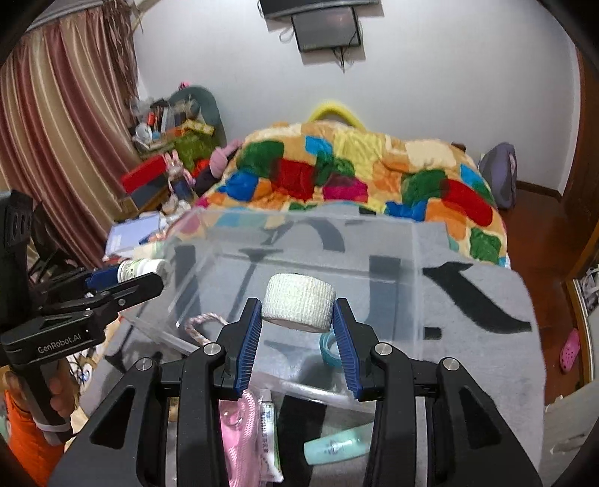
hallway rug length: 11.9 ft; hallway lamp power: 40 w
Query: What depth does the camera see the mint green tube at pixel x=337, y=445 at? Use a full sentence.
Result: The camera is separated from the mint green tube at pixel x=337, y=445 by 121 millimetres.
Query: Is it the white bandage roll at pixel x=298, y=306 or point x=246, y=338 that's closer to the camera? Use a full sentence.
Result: Looking at the white bandage roll at pixel x=298, y=306 and point x=246, y=338, the camera sits closer to point x=246, y=338.
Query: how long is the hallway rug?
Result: the hallway rug is 11.9 ft long.
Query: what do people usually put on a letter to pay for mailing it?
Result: a postage stamp
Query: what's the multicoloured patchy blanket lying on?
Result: it's lying on the bed with the grey and black cover.
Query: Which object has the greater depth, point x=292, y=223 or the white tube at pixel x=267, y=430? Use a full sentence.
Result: Of point x=292, y=223 and the white tube at pixel x=267, y=430, the one with the larger depth is point x=292, y=223.
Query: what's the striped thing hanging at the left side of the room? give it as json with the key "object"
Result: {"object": "curtain"}
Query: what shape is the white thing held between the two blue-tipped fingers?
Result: a short cylinder
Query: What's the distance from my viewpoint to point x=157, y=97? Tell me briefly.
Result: In camera coordinates, point x=157, y=97 has a depth of 1475 millimetres.
